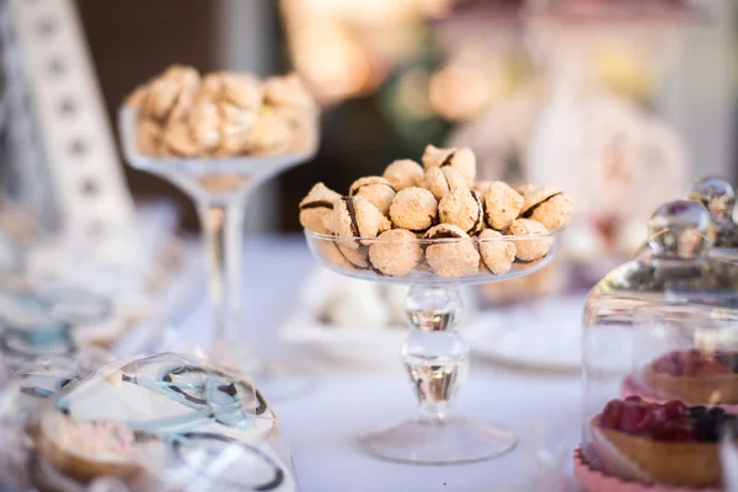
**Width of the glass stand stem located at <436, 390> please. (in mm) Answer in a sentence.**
The glass stand stem located at <436, 390> measures 98 millimeters across.

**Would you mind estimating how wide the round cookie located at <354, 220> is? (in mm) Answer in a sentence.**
To fit around the round cookie located at <354, 220>, the fingers should spread 31 millimeters.

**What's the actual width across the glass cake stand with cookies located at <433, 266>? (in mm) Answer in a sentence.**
Width-wise, the glass cake stand with cookies located at <433, 266> comes in at 139 millimeters.

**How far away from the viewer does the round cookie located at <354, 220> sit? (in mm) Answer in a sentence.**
The round cookie located at <354, 220> sits 807 millimeters from the camera.

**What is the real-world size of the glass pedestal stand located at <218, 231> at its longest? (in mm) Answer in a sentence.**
The real-world length of the glass pedestal stand located at <218, 231> comes to approximately 239 millimeters.

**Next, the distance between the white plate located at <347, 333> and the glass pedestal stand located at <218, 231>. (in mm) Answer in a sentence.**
Measured in 3D, the distance from the white plate located at <347, 333> to the glass pedestal stand located at <218, 231> is 143 millimeters.

